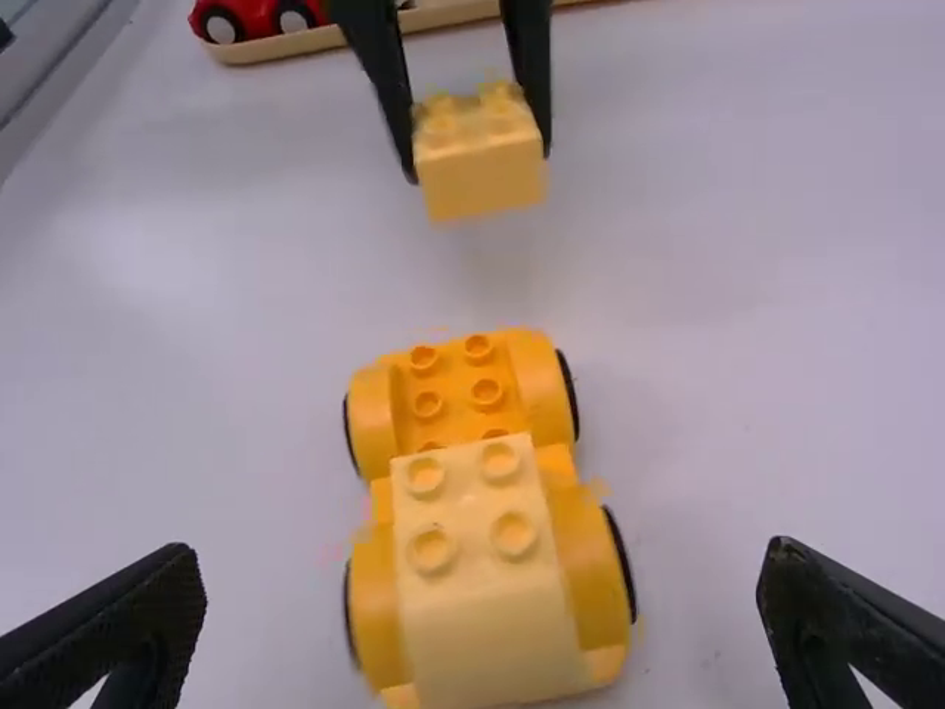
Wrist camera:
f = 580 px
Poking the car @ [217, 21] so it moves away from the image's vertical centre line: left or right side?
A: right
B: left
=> A
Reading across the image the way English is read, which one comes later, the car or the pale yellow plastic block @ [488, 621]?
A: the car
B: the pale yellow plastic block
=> B
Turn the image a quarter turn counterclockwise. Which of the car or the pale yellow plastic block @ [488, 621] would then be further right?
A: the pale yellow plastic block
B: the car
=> A
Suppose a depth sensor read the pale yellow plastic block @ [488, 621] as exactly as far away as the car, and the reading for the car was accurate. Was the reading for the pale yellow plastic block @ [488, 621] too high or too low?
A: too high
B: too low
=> A
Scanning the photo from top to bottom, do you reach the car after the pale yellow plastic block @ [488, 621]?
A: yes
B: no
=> B
